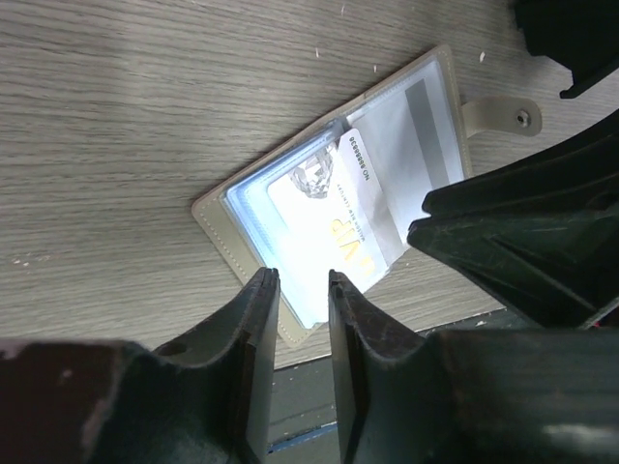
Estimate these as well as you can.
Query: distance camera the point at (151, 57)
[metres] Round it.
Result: 0.14 metres
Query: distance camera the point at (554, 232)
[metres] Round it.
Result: 0.15 metres
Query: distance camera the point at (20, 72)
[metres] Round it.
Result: 0.13 metres
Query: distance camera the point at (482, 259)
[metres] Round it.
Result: 0.17 metres
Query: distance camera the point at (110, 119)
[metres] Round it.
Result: 0.14 metres
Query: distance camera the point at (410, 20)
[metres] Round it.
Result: 0.19 metres
